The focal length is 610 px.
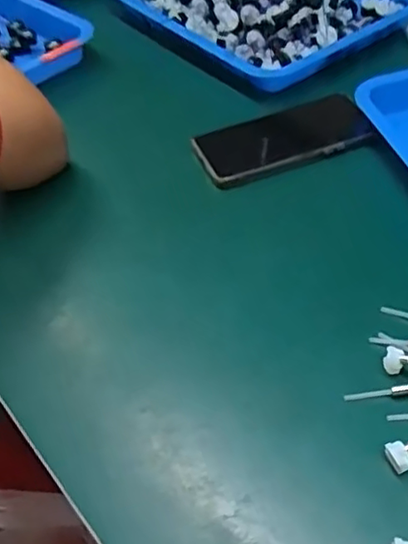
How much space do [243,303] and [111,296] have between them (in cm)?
10.9

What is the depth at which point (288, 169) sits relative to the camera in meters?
0.581

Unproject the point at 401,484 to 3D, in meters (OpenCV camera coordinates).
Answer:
(0.120, 0.129, 0.343)

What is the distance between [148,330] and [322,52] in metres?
0.368

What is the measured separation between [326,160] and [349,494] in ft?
1.099

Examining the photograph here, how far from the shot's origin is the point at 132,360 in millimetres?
444

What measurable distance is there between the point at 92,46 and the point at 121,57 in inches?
1.34

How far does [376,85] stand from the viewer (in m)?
0.603

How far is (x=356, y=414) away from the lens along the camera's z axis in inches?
15.00

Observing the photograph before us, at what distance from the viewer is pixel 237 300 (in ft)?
1.519

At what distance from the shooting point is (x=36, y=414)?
0.422m

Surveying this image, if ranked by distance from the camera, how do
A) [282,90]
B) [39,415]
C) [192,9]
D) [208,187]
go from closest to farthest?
[39,415] < [208,187] < [282,90] < [192,9]

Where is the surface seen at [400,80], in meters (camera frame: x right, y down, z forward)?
(0.191, -0.183, 0.608)

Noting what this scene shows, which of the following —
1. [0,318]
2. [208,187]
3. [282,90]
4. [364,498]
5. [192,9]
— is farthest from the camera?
[192,9]

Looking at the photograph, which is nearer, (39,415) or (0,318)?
(39,415)

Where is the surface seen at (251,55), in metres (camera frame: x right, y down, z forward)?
(0.053, -0.222, 0.682)

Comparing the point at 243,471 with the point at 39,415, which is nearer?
the point at 243,471

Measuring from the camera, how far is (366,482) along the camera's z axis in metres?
0.347

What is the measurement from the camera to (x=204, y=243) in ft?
1.679

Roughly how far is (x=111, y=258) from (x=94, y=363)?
11.0cm

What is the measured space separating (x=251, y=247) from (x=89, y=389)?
0.571 ft

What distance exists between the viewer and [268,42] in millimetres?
694

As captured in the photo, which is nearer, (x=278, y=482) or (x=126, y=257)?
(x=278, y=482)
